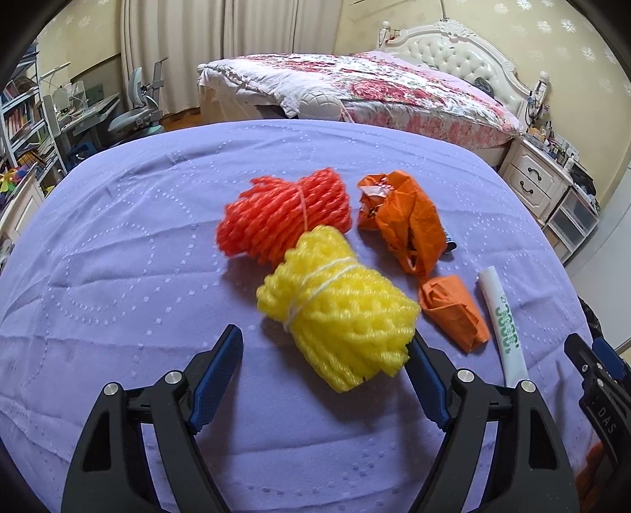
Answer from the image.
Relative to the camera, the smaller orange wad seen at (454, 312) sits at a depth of 12.3 centimeters.
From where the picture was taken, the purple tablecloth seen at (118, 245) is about 14.7 centimeters away.
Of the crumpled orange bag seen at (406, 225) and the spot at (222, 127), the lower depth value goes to the crumpled orange bag seen at (406, 225).
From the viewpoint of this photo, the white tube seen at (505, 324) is 12.1 centimeters away.
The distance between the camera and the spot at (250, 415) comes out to 9.6 centimeters.
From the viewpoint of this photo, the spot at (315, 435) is 9.3 centimeters away.
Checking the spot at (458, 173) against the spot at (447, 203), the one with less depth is the spot at (447, 203).
